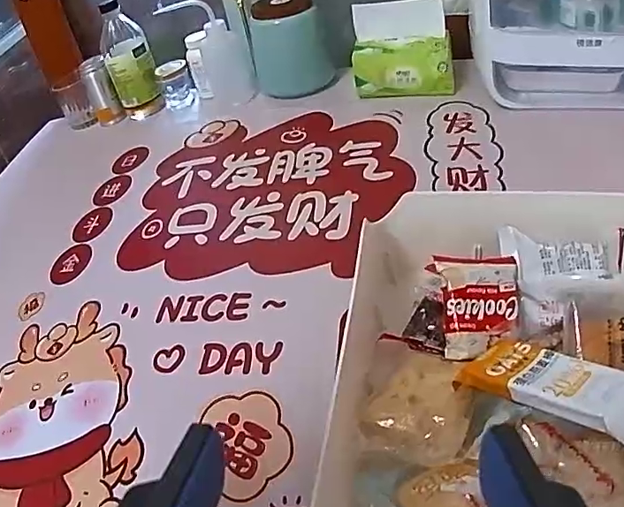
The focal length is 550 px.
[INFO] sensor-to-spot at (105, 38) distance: 732 mm
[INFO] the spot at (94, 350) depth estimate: 471 mm
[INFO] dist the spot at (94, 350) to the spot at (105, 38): 503 mm
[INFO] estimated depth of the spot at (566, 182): 507 mm
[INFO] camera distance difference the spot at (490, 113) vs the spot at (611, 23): 113 mm
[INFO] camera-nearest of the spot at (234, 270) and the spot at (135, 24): the spot at (234, 270)
